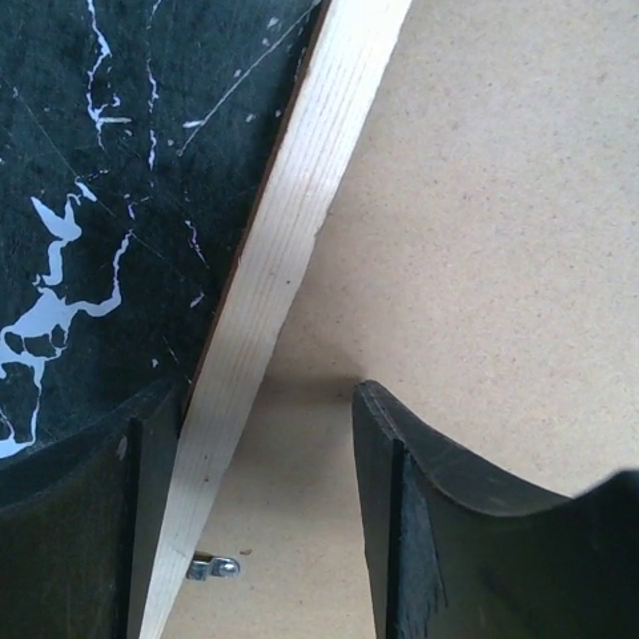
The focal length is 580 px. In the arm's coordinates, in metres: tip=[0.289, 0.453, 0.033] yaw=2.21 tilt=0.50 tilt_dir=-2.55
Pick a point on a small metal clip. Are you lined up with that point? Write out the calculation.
Small metal clip: pixel (208, 566)
Spot straight below the gripper: (263, 393)
Offset right in the picture ≈ -0.019 m
Offset up in the picture ≈ -0.062 m
Picture right, in the arm's axes = (cos(yaw), sin(yaw)) = (cos(2.21), sin(2.21)) = (-0.597, 0.803)
Picture up, in the arm's axes = (-sin(yaw), cos(yaw)) = (-0.803, -0.597)
Move = offset right × picture right + offset up × picture up = -0.019 × (-0.597, 0.803) + (-0.062) × (-0.803, -0.597) = (0.061, 0.022) m
Target = tip + move = (0.289, 0.453) + (0.061, 0.022) = (0.350, 0.475) m
Length of the move = √(0.061² + 0.022²) = 0.065 m
Lined up (within 0.02 m)? 0.065 ≥ 0.02, so no
